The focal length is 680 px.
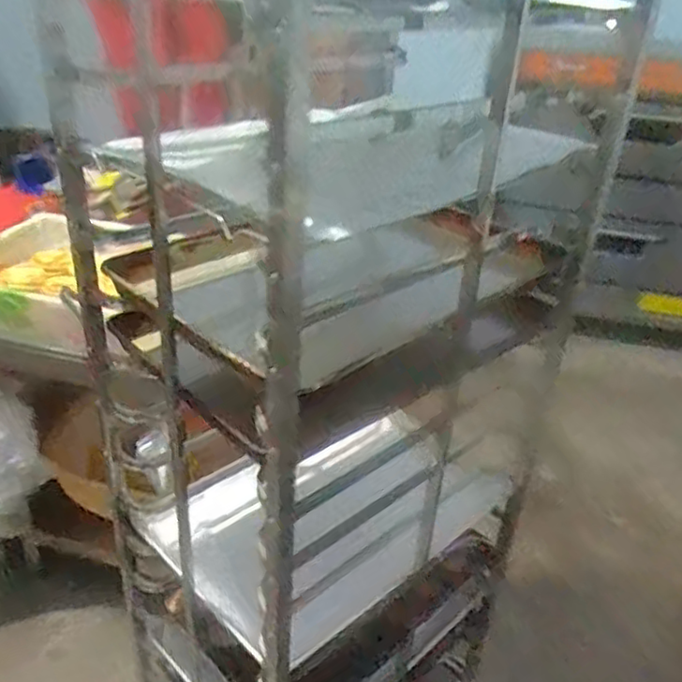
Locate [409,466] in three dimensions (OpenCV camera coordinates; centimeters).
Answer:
(10.7, 19.2, 103.1)

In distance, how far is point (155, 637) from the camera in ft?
4.31

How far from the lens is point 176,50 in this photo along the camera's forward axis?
0.81 meters

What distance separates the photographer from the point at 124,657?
1.67m

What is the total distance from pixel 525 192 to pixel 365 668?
82.6cm

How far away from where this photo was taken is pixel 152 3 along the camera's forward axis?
671 millimetres

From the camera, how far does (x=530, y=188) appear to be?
0.94 m

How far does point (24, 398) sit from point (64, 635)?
2.122 feet

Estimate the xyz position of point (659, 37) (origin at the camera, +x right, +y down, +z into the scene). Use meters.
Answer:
(1.091, -1.033, 2.315)

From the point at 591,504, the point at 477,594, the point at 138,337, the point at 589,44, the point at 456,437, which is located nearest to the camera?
the point at 589,44

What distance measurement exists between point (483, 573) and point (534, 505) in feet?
3.80

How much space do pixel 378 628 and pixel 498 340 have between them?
0.57 metres

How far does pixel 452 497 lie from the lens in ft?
3.96

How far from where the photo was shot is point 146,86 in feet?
2.77

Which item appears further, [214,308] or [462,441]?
[462,441]

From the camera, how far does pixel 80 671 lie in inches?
65.40

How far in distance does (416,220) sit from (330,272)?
12.5 cm

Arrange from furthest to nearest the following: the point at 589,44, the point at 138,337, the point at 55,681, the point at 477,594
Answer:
the point at 55,681
the point at 477,594
the point at 138,337
the point at 589,44

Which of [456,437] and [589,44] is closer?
[589,44]

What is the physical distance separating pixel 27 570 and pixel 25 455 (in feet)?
1.42

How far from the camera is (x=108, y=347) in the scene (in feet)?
3.33

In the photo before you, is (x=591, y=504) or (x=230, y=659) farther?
(x=591, y=504)

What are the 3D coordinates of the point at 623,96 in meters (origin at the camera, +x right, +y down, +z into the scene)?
(0.374, -0.321, 0.896)
